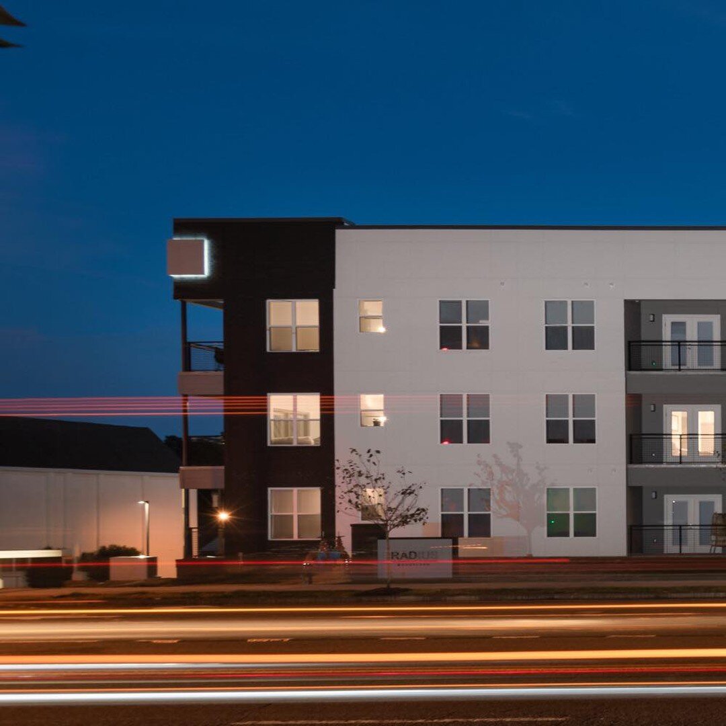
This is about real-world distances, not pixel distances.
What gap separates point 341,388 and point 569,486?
795cm

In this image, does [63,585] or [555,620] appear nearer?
[555,620]

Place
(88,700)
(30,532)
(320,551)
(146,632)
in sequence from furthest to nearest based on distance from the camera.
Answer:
1. (30,532)
2. (320,551)
3. (146,632)
4. (88,700)

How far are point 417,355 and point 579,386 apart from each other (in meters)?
5.36

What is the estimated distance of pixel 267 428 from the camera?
1336 inches

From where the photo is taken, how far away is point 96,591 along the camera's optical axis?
27.1m

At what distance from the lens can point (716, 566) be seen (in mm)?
30594

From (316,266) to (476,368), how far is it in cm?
612

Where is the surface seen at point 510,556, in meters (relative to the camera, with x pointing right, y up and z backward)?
(4.68, -6.13, -33.28)

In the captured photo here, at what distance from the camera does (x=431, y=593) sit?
933 inches

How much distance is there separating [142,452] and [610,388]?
99.5ft

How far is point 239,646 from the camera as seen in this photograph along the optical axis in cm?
1538

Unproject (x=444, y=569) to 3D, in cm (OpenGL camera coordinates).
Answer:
(226, -570, -2903)

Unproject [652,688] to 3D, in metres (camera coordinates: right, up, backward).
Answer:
(3.08, -3.46, -11.16)

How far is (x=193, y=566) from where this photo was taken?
3125 cm

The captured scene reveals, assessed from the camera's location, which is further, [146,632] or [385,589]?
[385,589]

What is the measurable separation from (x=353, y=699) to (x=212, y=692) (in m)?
1.61

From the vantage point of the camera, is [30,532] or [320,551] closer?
[320,551]

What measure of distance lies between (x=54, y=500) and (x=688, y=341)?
996 inches

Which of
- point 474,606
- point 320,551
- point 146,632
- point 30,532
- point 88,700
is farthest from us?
point 30,532

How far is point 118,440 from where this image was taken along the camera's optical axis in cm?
5594

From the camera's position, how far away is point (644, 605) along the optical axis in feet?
70.1

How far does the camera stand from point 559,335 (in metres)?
34.2
